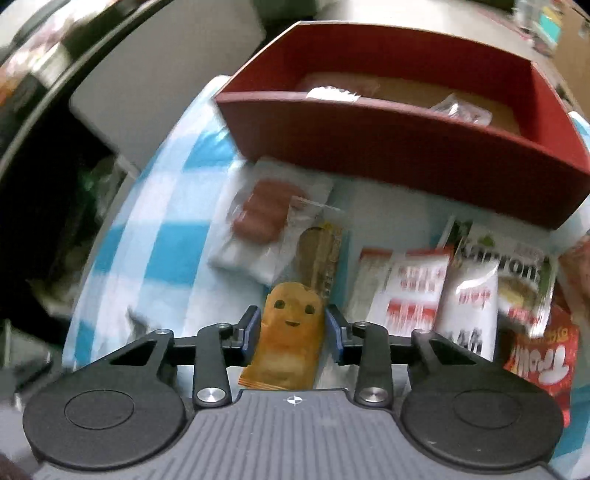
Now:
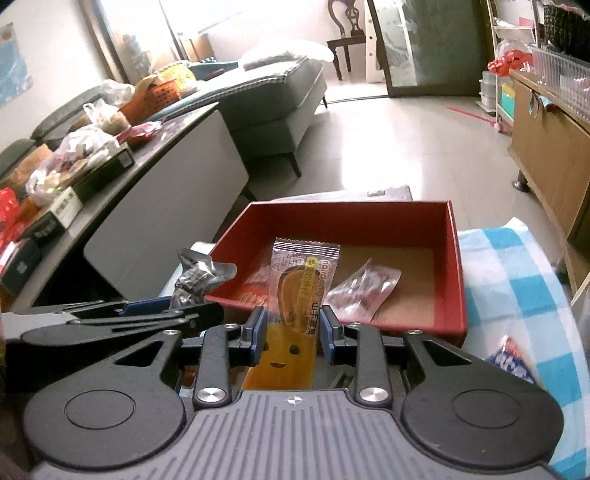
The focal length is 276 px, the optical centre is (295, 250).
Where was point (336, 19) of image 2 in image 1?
out of view
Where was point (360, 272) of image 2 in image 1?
[446, 103]
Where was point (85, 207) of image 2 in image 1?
[76, 60]
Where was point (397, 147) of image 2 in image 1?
hidden
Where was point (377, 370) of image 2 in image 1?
on the gripper
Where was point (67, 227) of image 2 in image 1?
[51, 86]
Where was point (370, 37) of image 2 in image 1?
out of view
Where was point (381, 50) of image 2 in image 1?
out of view
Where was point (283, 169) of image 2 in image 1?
hidden
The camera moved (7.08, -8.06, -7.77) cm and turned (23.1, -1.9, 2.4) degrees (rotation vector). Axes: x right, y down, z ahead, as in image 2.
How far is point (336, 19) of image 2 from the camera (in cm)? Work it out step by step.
Same point in image 1: out of view, so can't triangulate
Depth ≈ 197.2 cm
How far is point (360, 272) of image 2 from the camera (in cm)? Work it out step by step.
Same point in image 1: (446, 103)
Lens distortion: too large to triangulate
Depth ≈ 31.8 cm
